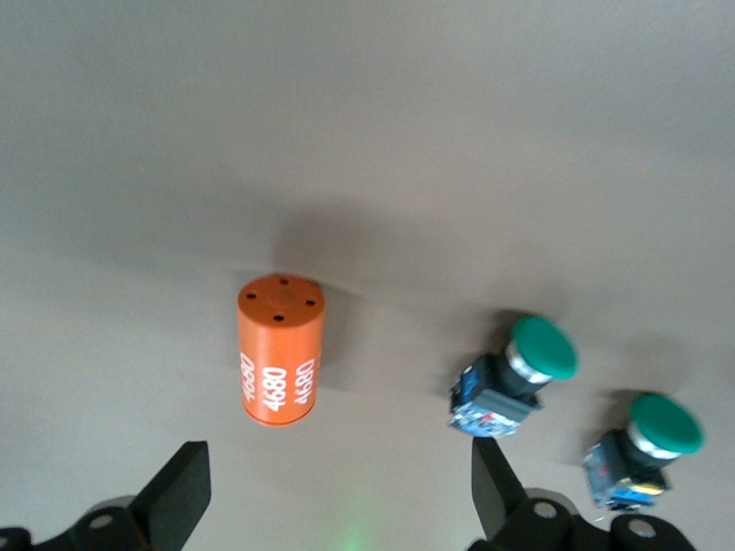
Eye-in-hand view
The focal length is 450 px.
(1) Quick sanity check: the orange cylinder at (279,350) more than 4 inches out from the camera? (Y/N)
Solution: Y
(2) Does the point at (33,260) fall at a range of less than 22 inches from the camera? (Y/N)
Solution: Y
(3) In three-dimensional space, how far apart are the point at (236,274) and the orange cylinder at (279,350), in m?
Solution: 0.056 metres
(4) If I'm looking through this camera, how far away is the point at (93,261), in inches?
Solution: 10.3 inches
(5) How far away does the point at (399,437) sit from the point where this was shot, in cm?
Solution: 32.4 centimetres
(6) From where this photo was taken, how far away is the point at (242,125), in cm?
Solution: 20.3 centimetres
